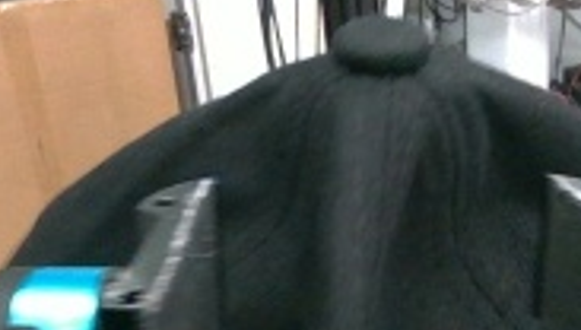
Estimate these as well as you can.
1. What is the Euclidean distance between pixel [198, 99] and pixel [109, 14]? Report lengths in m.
~0.309 m
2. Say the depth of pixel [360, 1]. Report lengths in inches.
Roughly 46.7 in from the viewpoint.
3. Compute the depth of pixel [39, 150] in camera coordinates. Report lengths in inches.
I'd estimate 63.1 in.
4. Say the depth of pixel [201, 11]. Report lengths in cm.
Somewhere near 174.1 cm.
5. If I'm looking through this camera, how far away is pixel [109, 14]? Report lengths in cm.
Estimated at 165.7 cm.
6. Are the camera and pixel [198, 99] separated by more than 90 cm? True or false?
True.
